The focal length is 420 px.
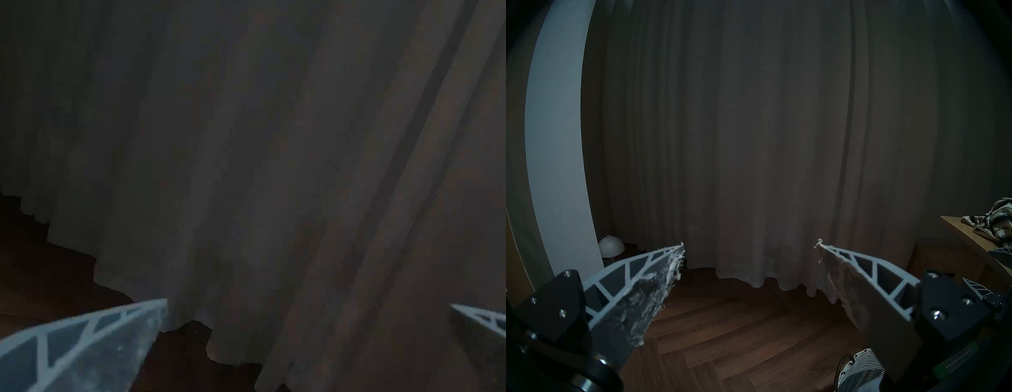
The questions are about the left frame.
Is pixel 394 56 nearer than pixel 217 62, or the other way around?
pixel 394 56

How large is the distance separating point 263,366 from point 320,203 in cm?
51.9

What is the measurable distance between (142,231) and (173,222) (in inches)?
5.23

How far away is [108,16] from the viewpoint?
47.12 inches

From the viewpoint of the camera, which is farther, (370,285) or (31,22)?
(31,22)

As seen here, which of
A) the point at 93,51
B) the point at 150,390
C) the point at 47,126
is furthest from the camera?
the point at 47,126

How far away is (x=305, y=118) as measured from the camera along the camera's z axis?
0.959 metres

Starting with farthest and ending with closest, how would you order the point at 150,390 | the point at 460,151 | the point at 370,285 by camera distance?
1. the point at 150,390
2. the point at 370,285
3. the point at 460,151

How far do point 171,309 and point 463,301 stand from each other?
2.573ft

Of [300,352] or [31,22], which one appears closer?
[300,352]

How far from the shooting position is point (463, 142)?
31.53 inches

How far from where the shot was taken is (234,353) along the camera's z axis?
3.831 feet

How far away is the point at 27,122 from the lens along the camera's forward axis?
1445 mm

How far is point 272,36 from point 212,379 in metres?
0.891

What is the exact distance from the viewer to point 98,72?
123.2 centimetres

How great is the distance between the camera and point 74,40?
1.278 m

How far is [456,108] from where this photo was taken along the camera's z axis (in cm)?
78.8

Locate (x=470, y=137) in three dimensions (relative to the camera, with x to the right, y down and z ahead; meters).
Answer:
(0.444, -0.122, 0.793)

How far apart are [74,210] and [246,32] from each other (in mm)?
809

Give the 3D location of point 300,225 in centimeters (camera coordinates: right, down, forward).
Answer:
(11.4, 7.4, 102.2)

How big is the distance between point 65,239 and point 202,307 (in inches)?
20.73

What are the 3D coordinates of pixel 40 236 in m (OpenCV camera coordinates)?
(-0.728, 0.136, 1.436)

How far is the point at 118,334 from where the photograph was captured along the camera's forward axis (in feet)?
0.301
